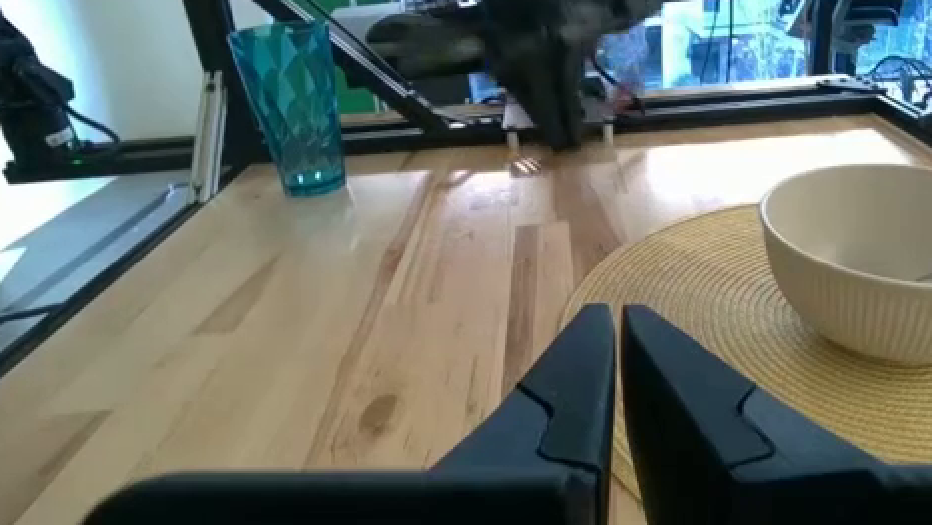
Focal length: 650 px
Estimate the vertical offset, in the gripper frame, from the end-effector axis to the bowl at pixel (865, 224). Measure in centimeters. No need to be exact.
9 centimeters down
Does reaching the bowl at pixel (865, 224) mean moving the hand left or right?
right
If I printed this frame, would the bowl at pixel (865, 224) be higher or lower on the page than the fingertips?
higher
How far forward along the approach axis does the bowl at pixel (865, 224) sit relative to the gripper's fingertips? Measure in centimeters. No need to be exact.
about 29 centimeters
